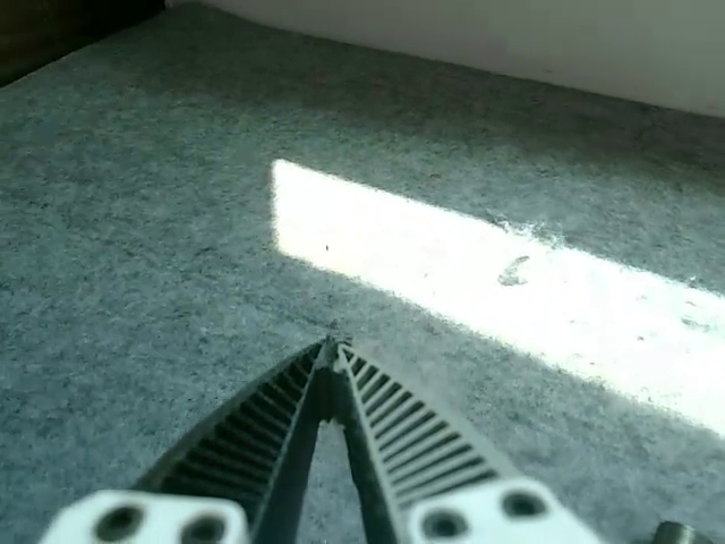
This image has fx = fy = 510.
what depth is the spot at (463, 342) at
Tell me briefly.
Its depth is about 238 mm.
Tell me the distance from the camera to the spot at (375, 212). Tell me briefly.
Approximately 302 mm.
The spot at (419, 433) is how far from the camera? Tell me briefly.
Looks like 93 mm.
